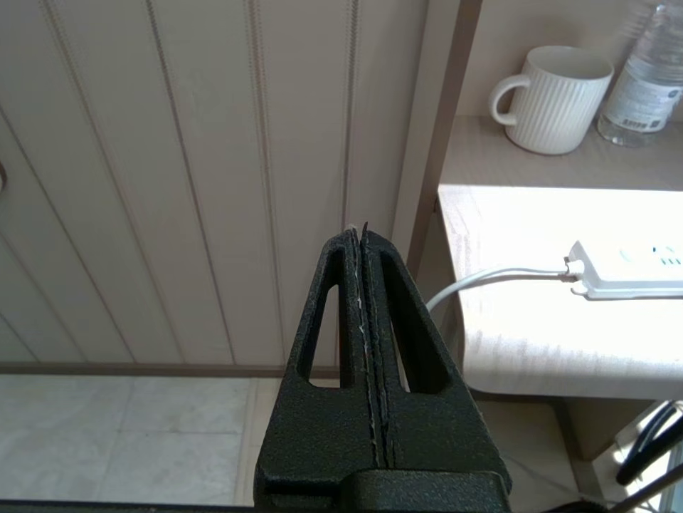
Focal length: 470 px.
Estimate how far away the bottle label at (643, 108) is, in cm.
48.8
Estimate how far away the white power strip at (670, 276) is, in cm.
41.6
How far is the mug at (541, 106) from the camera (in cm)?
51.7
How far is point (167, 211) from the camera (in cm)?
76.0
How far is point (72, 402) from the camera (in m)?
1.060
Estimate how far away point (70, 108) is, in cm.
62.8
